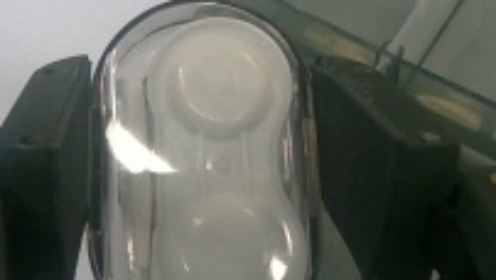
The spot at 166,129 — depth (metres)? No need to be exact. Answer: ~0.09 metres
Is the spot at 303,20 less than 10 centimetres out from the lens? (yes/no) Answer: No
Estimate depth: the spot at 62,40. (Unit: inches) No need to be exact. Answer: ~8 inches
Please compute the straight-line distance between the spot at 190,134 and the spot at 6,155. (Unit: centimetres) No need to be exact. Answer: ~3 centimetres
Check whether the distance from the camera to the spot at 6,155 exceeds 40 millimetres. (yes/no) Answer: Yes
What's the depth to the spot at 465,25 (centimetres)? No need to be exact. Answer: ~17 centimetres
